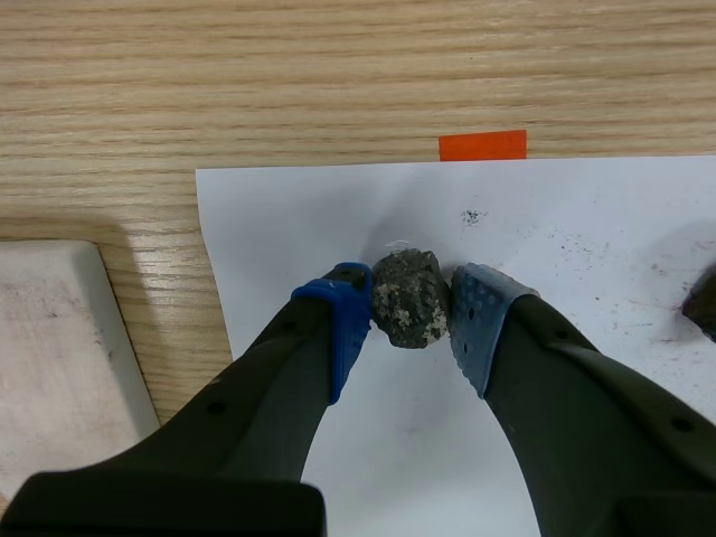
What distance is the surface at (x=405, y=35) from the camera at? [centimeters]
approx. 9.4 centimeters
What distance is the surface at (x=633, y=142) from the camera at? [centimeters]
approx. 10.1 centimeters
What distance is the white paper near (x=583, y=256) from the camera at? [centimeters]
approx. 11.4 centimeters
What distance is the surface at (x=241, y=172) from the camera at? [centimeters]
approx. 11.0 centimeters
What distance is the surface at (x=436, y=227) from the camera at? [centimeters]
approx. 11.3 centimeters
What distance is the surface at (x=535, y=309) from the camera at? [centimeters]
approx. 10.2 centimeters
